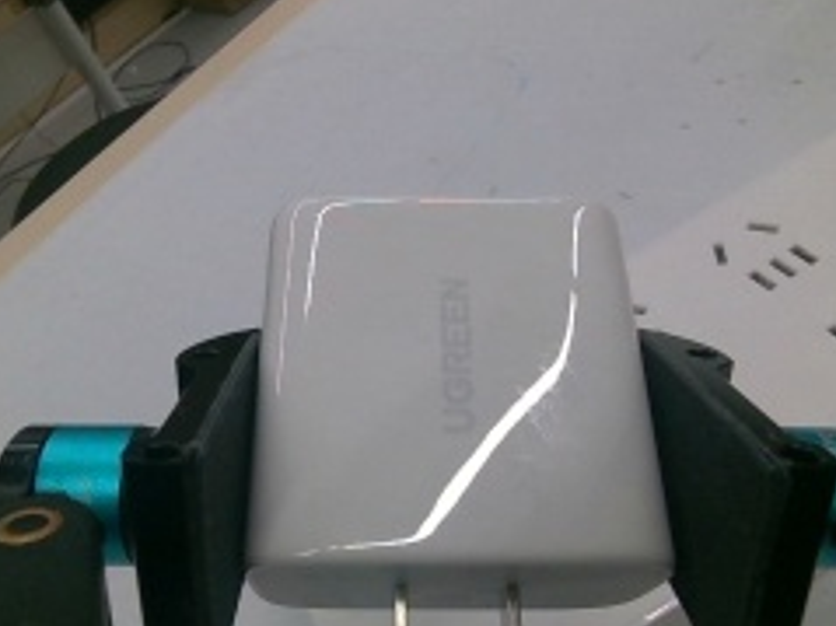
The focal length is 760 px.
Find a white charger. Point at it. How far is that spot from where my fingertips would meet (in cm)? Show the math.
Where the fingertips would meet: at (443, 431), depth: about 11.4 cm
White charger: at (456, 477), depth: about 7.6 cm
Ahead = object depth - fingertip depth = 7.6 - 11.4 = -3.8 cm
Right of the fingertips: about -0.2 cm
Down from the fingertips: about 0.2 cm
Total distance = sqrt(ahead^2 + right^2 + down^2) = sqrt((-3.8)^2 + (-0.2)^2 + 0.2^2) = 3.8 cm
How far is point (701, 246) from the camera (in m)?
0.20
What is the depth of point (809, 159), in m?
0.21
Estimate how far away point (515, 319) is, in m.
0.08
